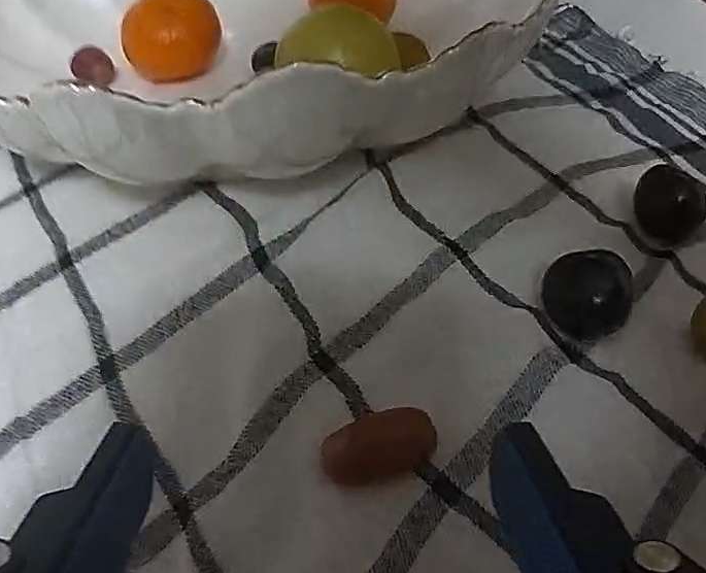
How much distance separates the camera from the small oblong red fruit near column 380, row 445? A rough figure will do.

Around 15 centimetres.

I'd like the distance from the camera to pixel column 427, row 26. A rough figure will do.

Around 30 centimetres.

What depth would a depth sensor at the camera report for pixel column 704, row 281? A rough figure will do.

Around 20 centimetres.

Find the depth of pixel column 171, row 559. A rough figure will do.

Around 14 centimetres.

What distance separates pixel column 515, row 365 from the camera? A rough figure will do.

Around 18 centimetres.

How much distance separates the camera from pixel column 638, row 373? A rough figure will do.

Around 18 centimetres.

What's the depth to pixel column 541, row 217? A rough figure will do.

Around 22 centimetres.

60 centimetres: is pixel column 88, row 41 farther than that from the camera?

No.

